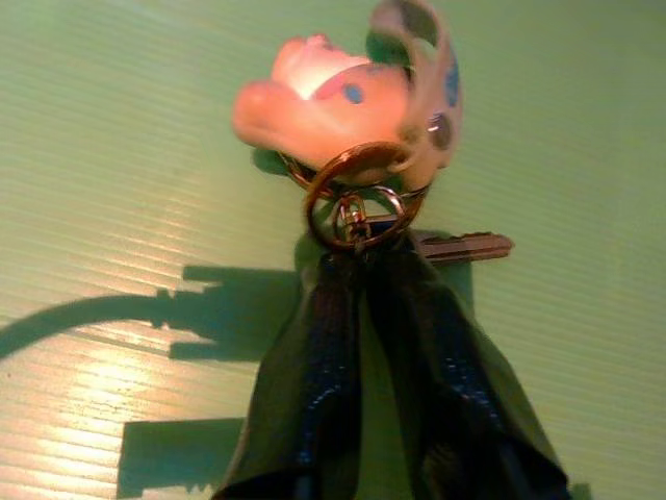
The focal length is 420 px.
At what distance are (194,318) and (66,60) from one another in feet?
0.23

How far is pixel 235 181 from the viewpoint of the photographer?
0.11m

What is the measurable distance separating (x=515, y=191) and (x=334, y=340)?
0.08 m

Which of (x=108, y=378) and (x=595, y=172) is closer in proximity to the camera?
(x=108, y=378)

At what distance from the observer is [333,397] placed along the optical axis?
60 mm

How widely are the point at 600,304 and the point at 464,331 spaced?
0.244 feet

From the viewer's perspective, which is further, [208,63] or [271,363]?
[208,63]

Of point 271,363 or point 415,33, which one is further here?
point 415,33

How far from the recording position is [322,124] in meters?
0.09

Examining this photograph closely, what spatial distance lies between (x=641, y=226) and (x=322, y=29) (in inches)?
4.42

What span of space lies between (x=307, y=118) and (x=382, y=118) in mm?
17

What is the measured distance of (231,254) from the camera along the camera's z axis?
0.10 meters

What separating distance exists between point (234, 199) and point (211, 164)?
0.01m

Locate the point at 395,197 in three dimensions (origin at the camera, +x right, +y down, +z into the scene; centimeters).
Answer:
(1.6, -1.2, 10.6)

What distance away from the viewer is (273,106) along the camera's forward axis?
0.299 ft

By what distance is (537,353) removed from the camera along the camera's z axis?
0.11 meters

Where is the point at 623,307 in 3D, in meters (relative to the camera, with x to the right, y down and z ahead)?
(0.083, 0.017, 0.119)

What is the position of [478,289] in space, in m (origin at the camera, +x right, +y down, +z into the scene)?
(0.039, 0.011, 0.112)

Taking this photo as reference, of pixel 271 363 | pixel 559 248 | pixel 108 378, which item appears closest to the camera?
pixel 271 363

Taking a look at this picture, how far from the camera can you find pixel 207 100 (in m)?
0.11

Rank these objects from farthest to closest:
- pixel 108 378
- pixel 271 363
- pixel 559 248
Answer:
1. pixel 559 248
2. pixel 108 378
3. pixel 271 363

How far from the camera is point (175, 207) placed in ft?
0.34

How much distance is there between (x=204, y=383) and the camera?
3.77 inches
